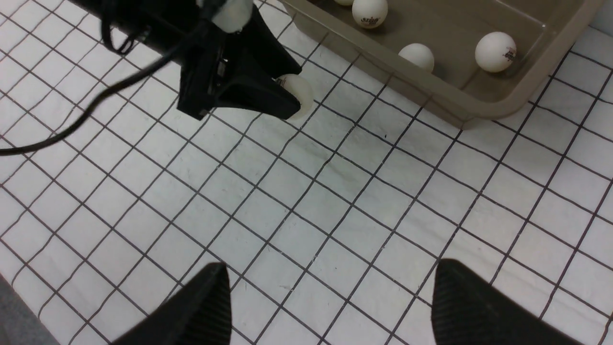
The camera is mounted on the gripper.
The plain ball located at (x=496, y=48): how wide?
=> About 4.0 centimeters, judging by the image.
